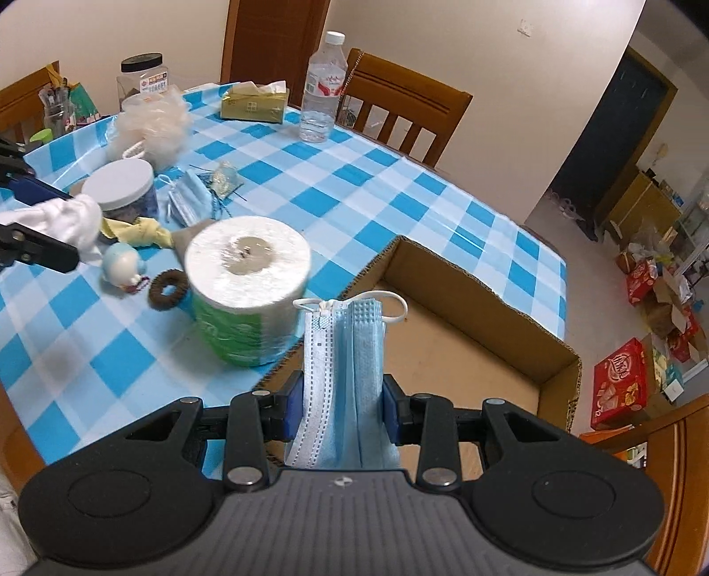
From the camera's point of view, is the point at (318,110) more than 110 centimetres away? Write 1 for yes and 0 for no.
0
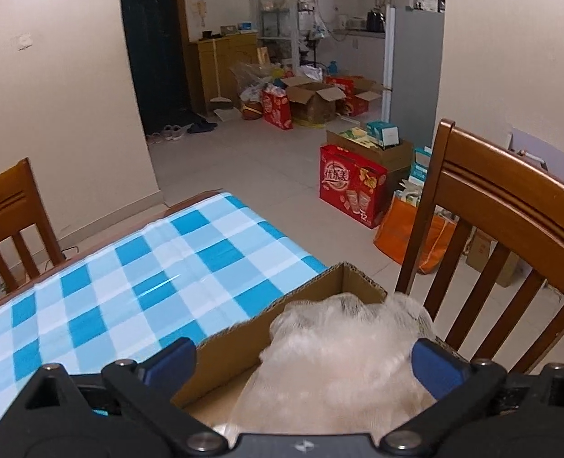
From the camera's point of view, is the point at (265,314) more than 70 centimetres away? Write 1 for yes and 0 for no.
0
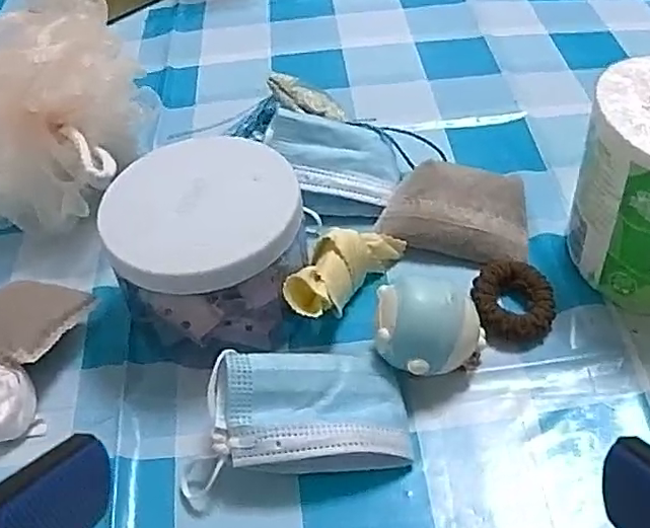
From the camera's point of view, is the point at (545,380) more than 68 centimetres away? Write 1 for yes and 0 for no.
0
